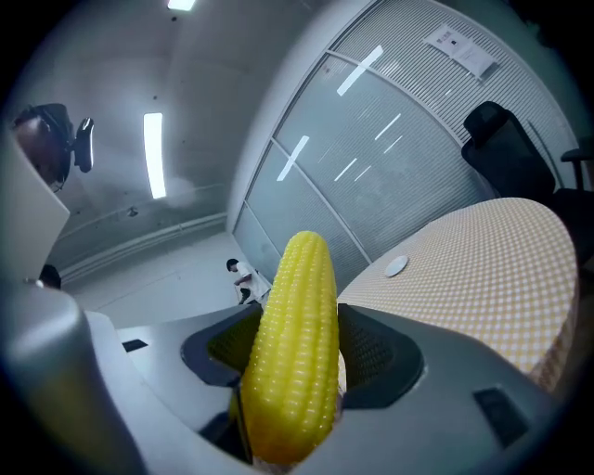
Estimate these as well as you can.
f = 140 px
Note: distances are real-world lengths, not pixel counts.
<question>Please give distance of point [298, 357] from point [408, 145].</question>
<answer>1.18 m</answer>
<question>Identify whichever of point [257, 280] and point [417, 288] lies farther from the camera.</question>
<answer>point [257, 280]</answer>
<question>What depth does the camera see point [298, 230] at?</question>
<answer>1.59 m</answer>
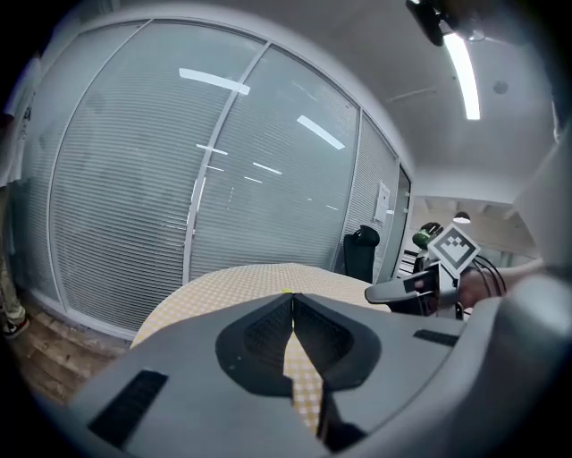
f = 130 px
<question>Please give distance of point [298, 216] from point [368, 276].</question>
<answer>0.92 m</answer>
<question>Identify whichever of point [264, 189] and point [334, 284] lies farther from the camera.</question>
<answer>point [264, 189]</answer>
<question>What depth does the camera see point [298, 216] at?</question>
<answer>0.88 m</answer>
